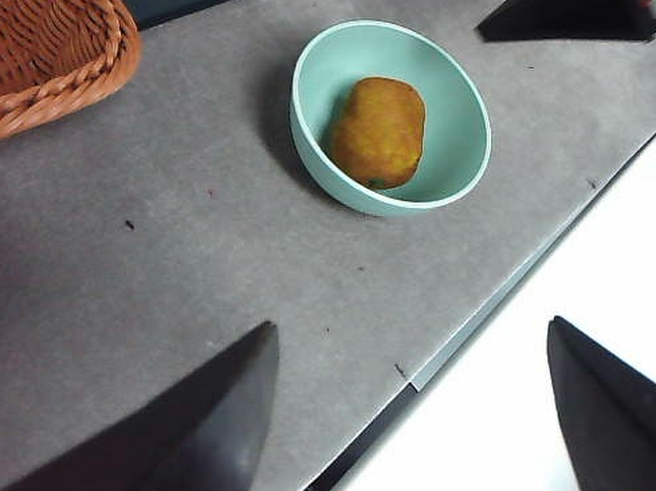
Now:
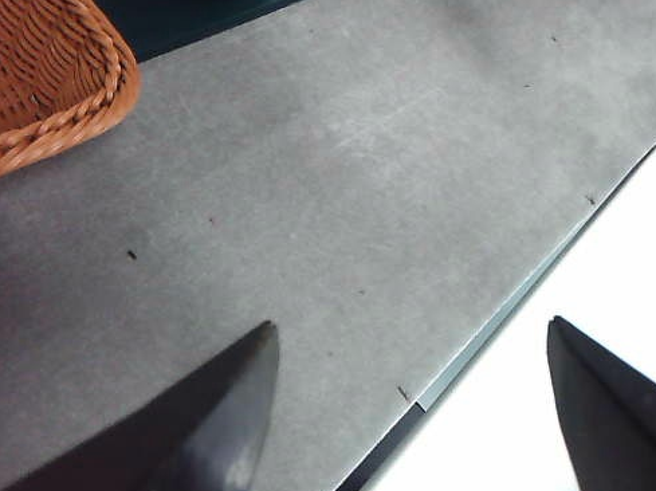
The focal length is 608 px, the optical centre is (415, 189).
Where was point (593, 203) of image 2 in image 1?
[594, 187]
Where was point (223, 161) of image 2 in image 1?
[223, 134]
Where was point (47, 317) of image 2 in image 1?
[44, 284]
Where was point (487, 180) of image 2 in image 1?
[489, 161]
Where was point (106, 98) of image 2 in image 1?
[106, 64]
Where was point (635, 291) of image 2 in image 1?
[633, 276]
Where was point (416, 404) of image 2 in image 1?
[410, 384]
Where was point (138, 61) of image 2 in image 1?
[139, 28]
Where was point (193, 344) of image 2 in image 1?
[191, 315]
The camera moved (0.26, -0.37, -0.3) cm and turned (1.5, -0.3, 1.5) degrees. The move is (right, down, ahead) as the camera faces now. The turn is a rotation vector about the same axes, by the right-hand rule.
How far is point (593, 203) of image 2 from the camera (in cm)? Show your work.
In image 1: (594, 187)
Lens distortion: small
Without the rotation = (594, 187) rotated by (-1.5, 0.3, -1.5) degrees = (598, 198)
Shift in x = 598 - 593 = 5 px, too small to triangulate
Depth by eye ~ 46.8 cm
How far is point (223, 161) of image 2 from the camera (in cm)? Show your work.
In image 1: (223, 134)
Lens distortion: small
Without the rotation = (223, 134) rotated by (-1.5, 0.3, -1.5) degrees = (226, 155)
Shift in y = 155 - 161 = -6 px, too small to triangulate
Depth by eye ~ 35.2 cm
